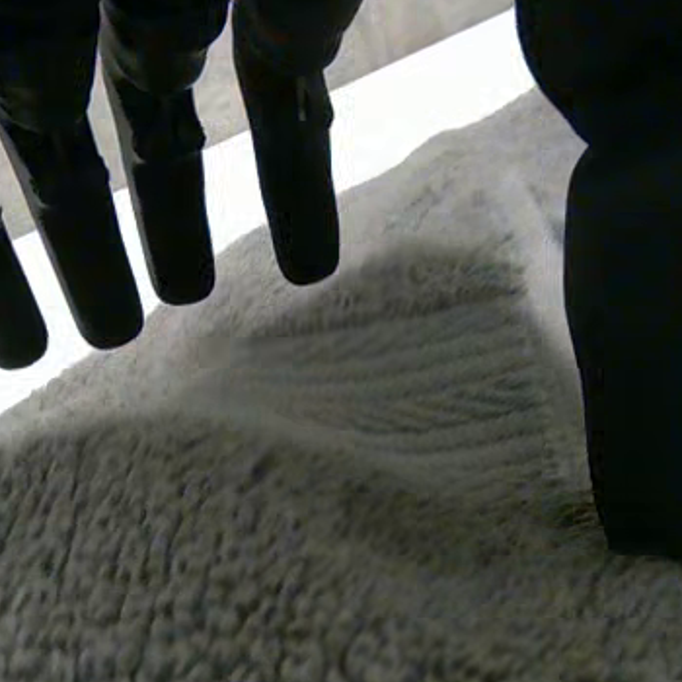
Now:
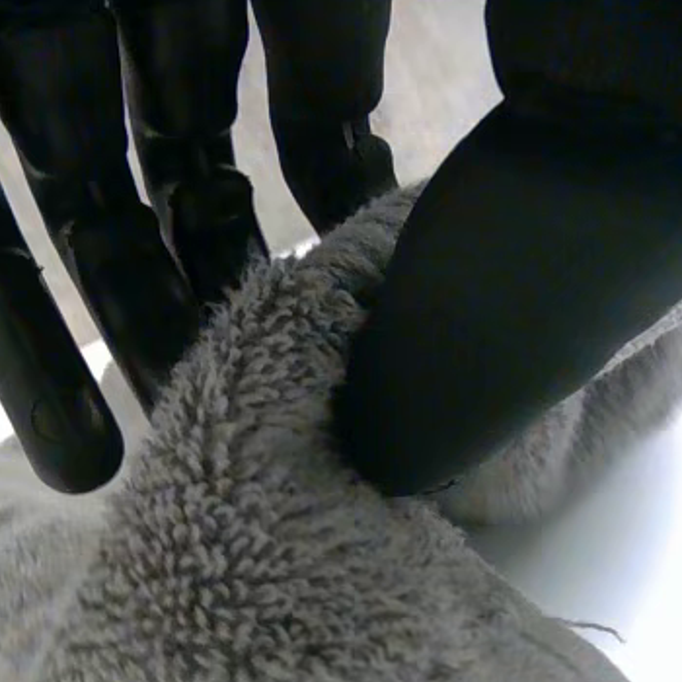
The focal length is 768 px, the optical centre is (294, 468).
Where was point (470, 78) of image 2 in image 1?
out of view
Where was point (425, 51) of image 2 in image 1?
out of view
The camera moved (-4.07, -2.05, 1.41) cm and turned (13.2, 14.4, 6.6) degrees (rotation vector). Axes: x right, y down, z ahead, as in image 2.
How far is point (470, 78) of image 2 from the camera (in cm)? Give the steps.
Match in image 1: out of view, so can't triangulate
Depth ≈ 71.6 cm
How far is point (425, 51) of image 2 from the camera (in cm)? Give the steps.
Match in image 1: out of view, so can't triangulate
Depth ≈ 68.7 cm
